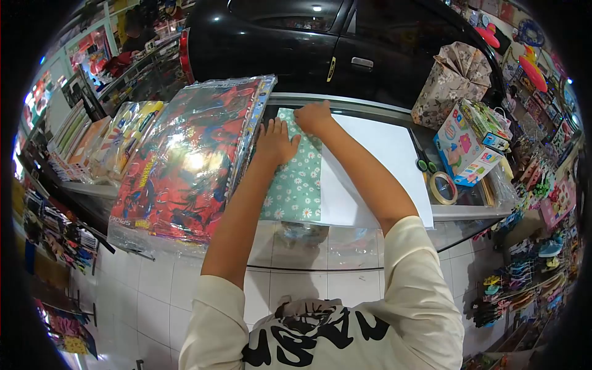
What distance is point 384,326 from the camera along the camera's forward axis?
0.196 meters

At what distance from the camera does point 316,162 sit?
1.287 feet

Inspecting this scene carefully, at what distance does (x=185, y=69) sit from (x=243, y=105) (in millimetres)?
819

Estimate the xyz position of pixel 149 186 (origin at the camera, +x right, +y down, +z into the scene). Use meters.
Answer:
(-0.323, -0.010, 0.308)

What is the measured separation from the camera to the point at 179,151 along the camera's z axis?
1.164ft

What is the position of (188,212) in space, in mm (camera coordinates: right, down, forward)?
(-198, 38, 290)

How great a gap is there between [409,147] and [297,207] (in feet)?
1.162

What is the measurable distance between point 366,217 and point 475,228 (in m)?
0.644

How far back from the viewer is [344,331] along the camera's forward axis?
0.653ft

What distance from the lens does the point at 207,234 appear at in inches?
10.81

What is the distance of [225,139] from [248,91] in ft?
0.658

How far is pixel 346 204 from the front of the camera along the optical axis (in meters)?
0.346

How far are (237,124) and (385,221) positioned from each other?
1.181 feet

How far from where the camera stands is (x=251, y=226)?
0.901 ft

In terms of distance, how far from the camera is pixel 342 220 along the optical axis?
0.328 m

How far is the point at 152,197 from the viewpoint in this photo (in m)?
0.297

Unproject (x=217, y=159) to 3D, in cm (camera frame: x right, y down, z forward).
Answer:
(-16.4, -6.2, 34.5)

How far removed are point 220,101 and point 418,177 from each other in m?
0.558
